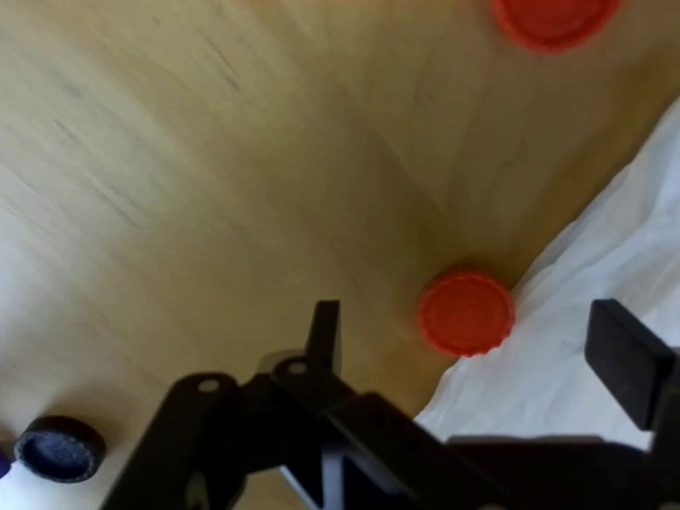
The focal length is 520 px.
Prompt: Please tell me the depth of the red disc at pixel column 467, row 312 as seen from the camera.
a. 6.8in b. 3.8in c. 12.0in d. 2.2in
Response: a

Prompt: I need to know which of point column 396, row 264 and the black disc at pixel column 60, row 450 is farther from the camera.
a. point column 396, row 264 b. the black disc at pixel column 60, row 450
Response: b

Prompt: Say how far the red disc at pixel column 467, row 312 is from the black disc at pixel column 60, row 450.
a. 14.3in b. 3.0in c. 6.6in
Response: c

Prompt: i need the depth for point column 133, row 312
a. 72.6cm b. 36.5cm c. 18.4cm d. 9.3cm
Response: c

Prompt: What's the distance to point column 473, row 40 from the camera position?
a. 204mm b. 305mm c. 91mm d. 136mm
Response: d

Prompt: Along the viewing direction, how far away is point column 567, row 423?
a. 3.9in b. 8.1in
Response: b

